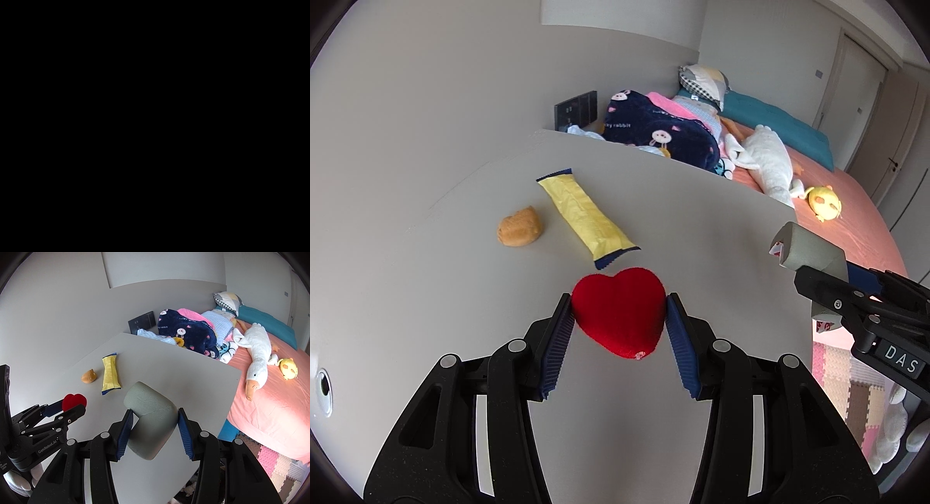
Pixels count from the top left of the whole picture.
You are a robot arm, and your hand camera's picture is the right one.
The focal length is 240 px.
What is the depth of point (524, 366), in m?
0.070
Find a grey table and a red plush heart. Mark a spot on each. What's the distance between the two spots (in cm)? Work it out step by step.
Grey table: at (427, 295), depth ≈ 17.5 cm
Red plush heart: at (620, 310), depth ≈ 10.5 cm
Difference in the image plane ≈ 19.2 cm
Depth difference = 17.5 − 10.5 = 7.0 cm
Straight-line distance = √(difference in the image plane² + depth difference²) = √(19.2² + 7.0²) = 20.4 cm
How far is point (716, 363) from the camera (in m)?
0.070
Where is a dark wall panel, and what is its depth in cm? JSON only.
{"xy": [575, 109], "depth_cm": 48.3}
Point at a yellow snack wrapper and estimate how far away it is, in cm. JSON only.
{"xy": [585, 217], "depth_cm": 22.9}
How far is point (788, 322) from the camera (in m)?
0.193
